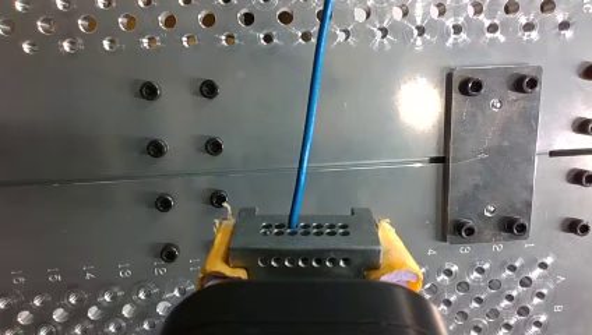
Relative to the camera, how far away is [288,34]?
219 millimetres

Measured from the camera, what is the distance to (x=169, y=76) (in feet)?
0.723

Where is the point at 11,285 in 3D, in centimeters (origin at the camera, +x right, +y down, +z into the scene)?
(-16.3, 6.1, 24.0)

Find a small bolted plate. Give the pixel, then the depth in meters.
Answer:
(493, 155), 0.235 meters

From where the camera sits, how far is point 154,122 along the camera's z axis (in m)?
0.225

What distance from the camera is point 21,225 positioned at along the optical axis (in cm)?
23.3

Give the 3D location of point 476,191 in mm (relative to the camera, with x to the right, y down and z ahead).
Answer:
(102, 7, 239)

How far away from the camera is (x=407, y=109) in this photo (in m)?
0.232

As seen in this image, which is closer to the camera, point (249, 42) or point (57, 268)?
point (249, 42)

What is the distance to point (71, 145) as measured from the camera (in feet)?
0.739

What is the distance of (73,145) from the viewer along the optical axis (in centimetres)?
22.5

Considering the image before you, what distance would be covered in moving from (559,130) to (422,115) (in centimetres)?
8.0

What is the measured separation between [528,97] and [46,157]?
0.857 feet

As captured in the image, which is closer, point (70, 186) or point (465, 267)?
point (70, 186)

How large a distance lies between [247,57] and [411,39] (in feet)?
0.285

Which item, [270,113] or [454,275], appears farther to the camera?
[454,275]

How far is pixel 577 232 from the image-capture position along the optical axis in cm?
24.9

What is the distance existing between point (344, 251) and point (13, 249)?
0.699ft

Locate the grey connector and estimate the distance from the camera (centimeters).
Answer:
[307, 244], 11.2 centimeters
